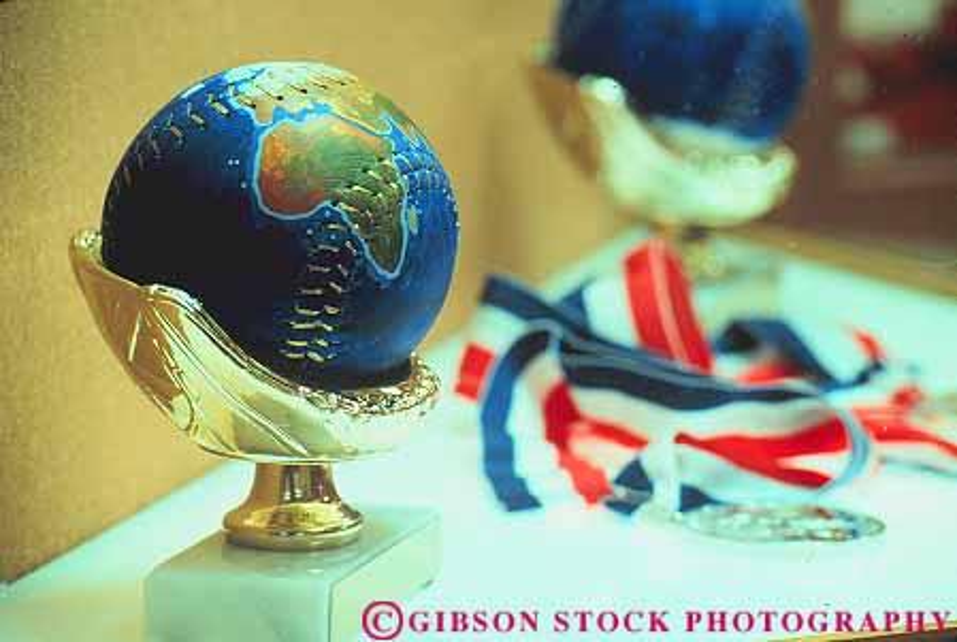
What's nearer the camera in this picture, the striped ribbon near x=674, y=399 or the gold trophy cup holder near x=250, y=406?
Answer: the gold trophy cup holder
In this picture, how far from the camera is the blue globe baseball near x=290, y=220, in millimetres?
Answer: 610 millimeters
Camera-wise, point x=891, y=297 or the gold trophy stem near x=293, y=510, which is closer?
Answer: the gold trophy stem near x=293, y=510
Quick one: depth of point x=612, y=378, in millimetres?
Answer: 839 millimeters
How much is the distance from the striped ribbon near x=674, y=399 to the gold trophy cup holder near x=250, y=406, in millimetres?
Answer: 226 millimeters
